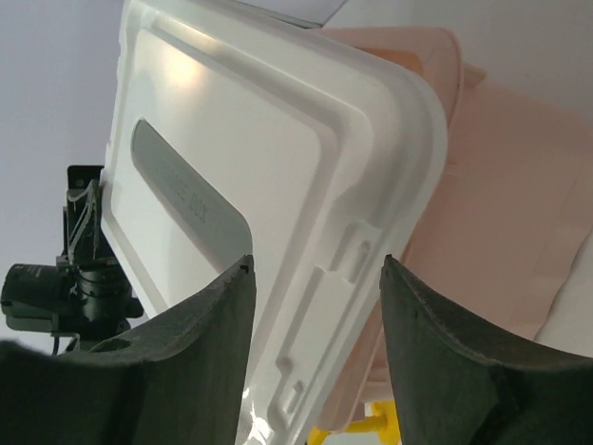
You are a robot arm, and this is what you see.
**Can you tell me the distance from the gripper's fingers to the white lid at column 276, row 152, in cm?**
4.7 centimetres.

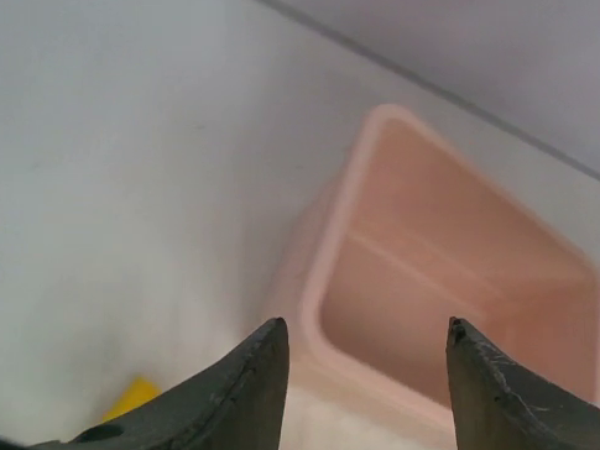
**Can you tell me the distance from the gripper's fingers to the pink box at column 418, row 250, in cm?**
38.7 centimetres.

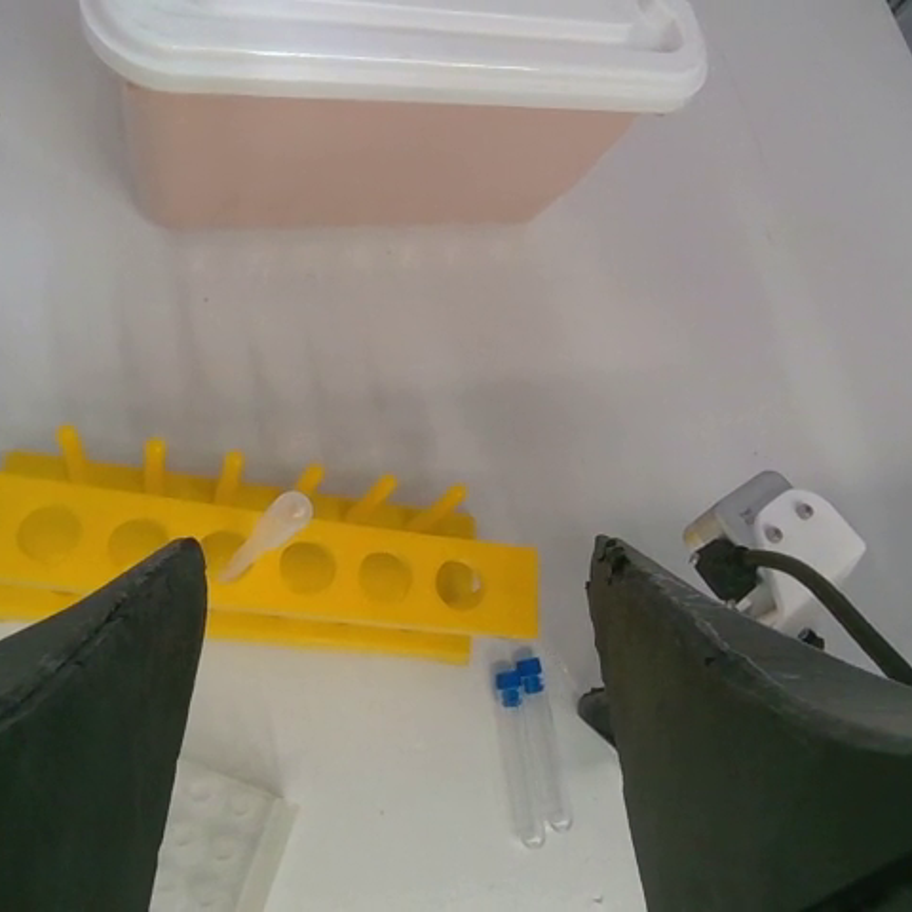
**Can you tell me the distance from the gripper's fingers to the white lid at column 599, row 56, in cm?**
31.7 centimetres.

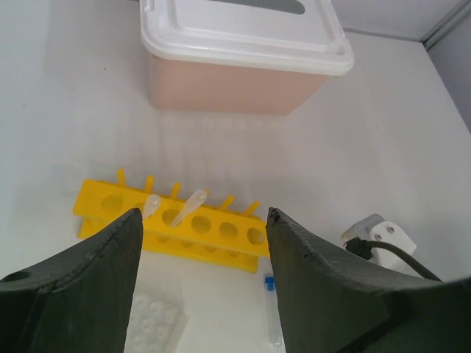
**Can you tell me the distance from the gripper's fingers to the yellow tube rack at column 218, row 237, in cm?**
19.6 centimetres.

